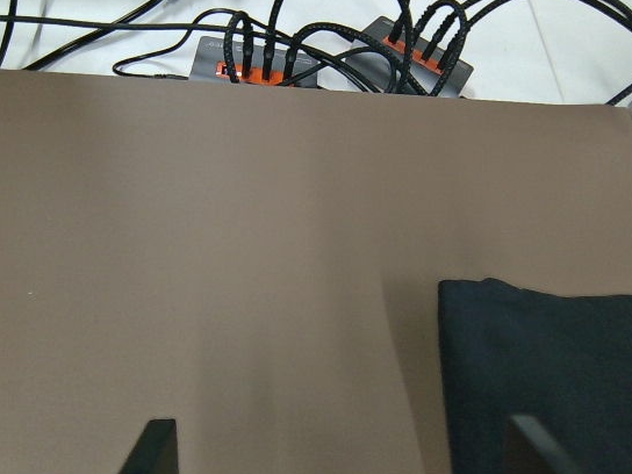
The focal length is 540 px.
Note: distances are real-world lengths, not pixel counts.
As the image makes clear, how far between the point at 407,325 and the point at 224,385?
0.311 ft

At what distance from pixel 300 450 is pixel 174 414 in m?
0.056

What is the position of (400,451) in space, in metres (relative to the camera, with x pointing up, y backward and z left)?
(-0.096, -0.244, -0.037)

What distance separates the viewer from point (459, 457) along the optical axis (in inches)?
9.76

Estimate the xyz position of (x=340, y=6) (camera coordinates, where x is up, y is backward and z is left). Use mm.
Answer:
(198, -464, -21)

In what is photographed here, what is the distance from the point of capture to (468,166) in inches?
12.90

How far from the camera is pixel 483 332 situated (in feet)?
0.904

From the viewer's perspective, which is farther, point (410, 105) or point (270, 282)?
point (410, 105)

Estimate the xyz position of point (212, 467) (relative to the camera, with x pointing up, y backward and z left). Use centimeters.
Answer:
(-9.6, -22.5, 4.3)

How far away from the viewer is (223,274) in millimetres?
267

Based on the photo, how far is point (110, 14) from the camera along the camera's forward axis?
0.409m

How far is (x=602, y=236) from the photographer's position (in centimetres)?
32.3

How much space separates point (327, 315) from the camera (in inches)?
10.55

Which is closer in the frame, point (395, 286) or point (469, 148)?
point (395, 286)

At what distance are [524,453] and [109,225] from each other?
0.215 metres

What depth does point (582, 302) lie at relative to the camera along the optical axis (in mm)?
295

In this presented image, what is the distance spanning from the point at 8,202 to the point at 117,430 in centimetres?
12.6

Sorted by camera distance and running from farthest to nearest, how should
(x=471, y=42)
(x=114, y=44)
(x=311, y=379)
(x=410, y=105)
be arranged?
(x=471, y=42) > (x=114, y=44) > (x=410, y=105) > (x=311, y=379)

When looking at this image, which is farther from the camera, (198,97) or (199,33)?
(199,33)

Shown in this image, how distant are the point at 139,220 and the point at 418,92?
204 millimetres

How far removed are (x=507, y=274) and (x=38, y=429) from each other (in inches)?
9.43

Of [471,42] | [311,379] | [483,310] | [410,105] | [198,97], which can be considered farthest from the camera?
[471,42]

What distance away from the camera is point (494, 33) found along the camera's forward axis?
0.488 meters
